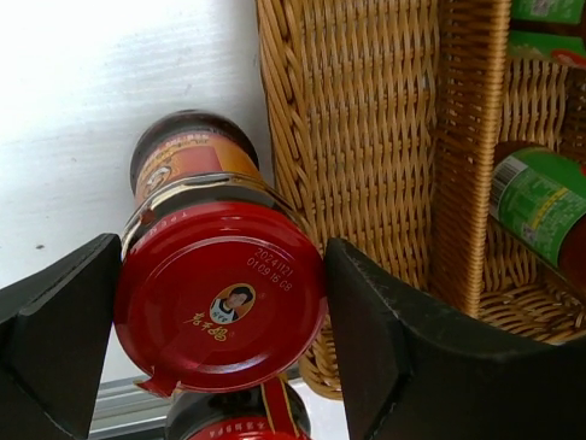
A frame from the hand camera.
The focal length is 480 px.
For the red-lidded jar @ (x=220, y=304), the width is 5.7cm.
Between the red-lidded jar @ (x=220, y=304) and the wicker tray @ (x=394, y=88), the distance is 18.6cm.
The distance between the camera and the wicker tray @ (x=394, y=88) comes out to 26.8cm.
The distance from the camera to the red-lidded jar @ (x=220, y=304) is 13.7cm.
